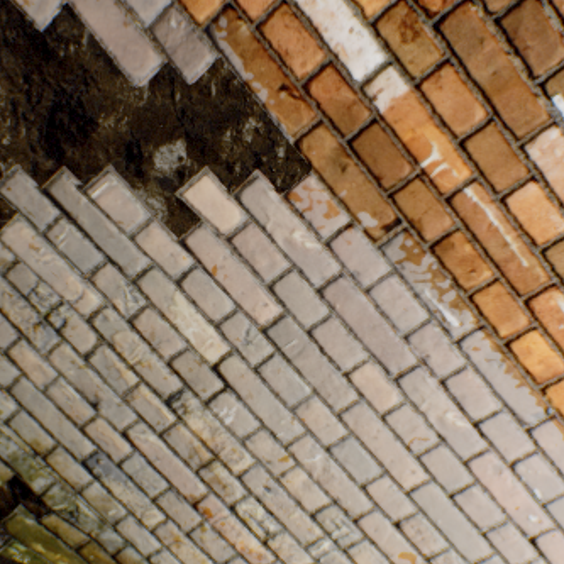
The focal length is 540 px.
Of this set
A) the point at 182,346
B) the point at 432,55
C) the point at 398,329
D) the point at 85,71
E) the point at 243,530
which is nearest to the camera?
the point at 432,55

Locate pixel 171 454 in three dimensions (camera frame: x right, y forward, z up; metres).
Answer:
(-0.33, 1.59, -0.51)

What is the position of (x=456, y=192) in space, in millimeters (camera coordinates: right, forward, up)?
(390, 1233, 202)

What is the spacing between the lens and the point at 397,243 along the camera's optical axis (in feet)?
4.25

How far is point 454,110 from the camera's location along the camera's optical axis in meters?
1.17

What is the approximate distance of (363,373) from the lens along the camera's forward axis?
1429mm

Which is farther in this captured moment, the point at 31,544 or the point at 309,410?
the point at 31,544

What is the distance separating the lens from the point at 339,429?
1.50 m

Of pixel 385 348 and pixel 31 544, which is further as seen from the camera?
pixel 31 544

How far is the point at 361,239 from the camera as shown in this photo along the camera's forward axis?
51.3 inches

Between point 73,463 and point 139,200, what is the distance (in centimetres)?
88

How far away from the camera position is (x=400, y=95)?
1174 millimetres

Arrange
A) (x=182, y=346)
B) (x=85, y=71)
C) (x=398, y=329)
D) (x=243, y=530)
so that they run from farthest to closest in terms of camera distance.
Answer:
(x=243, y=530) → (x=182, y=346) → (x=398, y=329) → (x=85, y=71)

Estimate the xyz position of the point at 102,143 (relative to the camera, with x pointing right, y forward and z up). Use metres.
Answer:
(-0.43, 1.29, 0.33)

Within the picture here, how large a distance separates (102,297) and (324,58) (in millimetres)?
823

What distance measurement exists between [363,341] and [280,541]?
723mm

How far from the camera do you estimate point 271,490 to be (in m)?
1.60

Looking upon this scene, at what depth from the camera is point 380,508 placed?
5.17 ft

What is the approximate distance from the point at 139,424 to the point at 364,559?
2.59 ft

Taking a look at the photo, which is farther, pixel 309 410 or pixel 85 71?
pixel 309 410

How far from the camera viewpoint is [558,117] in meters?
1.15

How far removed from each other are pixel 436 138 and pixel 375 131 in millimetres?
132

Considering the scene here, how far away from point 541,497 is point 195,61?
1.42 m
